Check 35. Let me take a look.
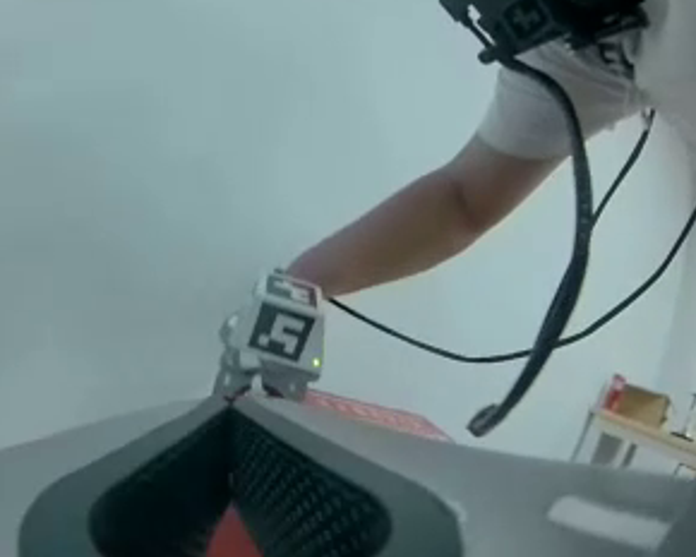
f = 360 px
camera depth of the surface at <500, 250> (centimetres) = 73
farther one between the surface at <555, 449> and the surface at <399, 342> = surface at <555, 449>
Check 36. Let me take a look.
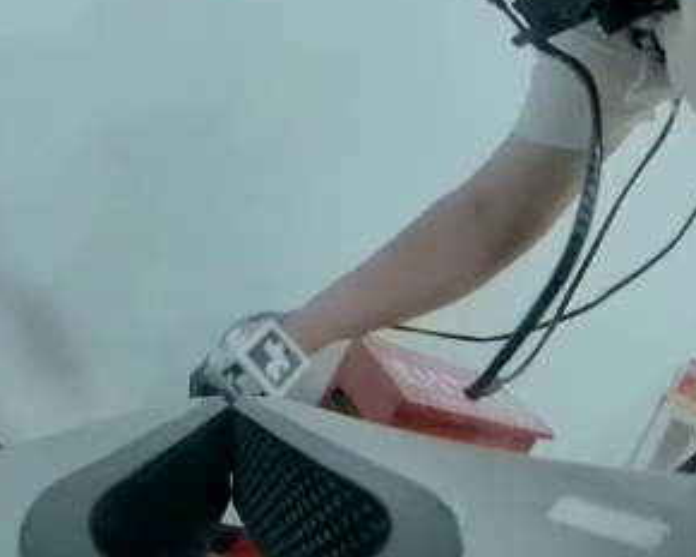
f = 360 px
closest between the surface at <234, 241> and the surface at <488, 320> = surface at <234, 241>
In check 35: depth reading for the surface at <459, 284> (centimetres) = 68
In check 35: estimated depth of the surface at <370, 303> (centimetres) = 58
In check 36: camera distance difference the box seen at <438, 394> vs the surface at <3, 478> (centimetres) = 43
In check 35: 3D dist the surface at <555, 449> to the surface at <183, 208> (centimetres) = 128
